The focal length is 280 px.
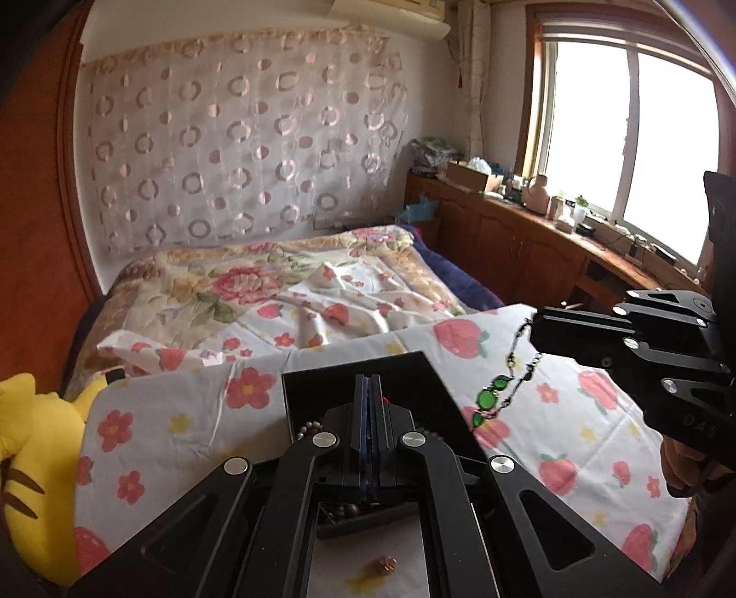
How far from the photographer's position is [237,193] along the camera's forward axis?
1.619 m

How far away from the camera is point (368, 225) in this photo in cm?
211.9

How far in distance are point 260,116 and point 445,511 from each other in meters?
1.984

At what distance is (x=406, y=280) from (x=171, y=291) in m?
0.864

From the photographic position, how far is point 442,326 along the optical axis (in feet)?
1.242

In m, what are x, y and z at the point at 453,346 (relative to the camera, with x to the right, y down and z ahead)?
(0.110, 0.043, 0.349)

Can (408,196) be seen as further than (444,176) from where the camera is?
Yes

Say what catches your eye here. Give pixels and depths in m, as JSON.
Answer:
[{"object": "box", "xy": [414, 391], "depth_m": 0.257}]

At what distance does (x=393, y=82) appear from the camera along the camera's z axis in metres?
1.547

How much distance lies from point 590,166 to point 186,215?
8.675 ft

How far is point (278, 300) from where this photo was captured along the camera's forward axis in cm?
86.4

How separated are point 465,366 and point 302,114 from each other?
187.3cm

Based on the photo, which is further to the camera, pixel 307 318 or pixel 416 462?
pixel 307 318

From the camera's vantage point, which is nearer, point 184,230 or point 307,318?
point 307,318

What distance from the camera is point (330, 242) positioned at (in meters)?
1.259

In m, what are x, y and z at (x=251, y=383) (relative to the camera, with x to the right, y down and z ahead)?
(-0.123, 0.075, 0.275)

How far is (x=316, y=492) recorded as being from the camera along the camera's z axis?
65 millimetres

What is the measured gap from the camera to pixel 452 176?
1.680m
